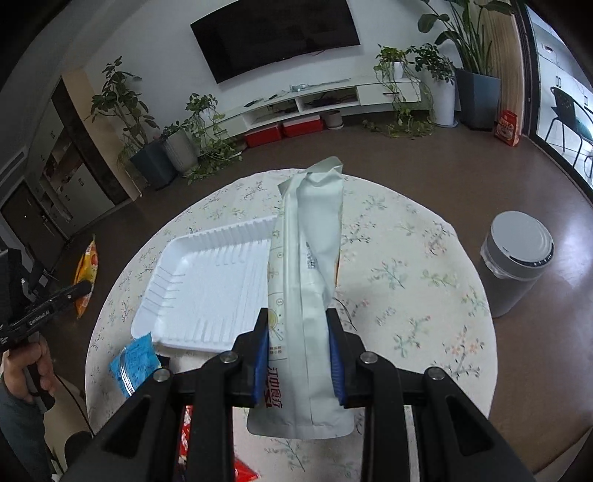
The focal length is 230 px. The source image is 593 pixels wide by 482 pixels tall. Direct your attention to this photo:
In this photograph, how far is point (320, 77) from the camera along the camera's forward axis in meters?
1.527

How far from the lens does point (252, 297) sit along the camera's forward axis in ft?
0.910

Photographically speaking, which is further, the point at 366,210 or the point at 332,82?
the point at 332,82

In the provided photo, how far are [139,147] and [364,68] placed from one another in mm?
2428

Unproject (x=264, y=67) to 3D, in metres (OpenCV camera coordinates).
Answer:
(-0.290, -1.684, 1.471)

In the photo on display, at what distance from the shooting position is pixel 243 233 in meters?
0.341

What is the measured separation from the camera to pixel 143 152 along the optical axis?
178.2 centimetres

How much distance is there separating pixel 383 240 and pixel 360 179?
0.149 m

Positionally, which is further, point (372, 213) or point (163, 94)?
point (163, 94)

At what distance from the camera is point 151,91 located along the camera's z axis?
1.515m

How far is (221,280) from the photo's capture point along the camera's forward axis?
1.024 ft

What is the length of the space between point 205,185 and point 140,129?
1.141 metres

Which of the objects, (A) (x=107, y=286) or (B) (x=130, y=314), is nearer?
(B) (x=130, y=314)

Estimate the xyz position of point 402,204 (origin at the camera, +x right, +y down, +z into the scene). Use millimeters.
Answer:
(155, -79, 303)

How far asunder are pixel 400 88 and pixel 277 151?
1.140 meters

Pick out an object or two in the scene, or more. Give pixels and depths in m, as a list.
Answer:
- pale green-white snack pouch (307,267): 0.108 m

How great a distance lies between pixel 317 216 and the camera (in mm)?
121

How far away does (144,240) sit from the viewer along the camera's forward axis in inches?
61.81
